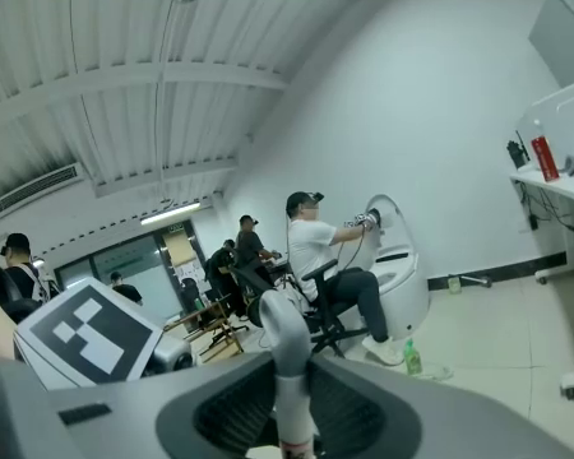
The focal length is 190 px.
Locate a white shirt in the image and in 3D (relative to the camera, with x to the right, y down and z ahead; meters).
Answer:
(313, 244), at (0.167, 0.092, 1.218)

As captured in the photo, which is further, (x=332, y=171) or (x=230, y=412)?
(x=332, y=171)

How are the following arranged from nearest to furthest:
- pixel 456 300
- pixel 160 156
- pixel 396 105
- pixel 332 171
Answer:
pixel 456 300 < pixel 396 105 < pixel 332 171 < pixel 160 156

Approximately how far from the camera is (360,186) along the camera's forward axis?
1852 millimetres

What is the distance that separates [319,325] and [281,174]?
2139 millimetres

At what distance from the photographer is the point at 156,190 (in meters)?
3.293

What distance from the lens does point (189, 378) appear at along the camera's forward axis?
0.200 feet

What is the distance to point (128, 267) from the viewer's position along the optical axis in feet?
11.503

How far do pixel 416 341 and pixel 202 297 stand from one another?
6.843ft

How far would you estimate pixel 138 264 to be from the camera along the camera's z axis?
363.1 centimetres

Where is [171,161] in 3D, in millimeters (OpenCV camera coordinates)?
(-1857, -1143, 2840)

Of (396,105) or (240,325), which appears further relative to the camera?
(240,325)

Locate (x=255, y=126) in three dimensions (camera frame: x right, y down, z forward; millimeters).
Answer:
(-488, -1620, 2889)

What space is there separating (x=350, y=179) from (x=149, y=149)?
8.761 feet

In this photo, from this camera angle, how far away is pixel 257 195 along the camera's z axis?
3.377 metres

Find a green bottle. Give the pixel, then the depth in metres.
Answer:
(411, 358), 0.741 metres

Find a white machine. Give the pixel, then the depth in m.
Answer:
[396,264], 1.331 m

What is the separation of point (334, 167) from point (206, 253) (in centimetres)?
348.1

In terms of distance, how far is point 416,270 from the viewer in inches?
47.40

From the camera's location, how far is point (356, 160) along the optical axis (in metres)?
1.803
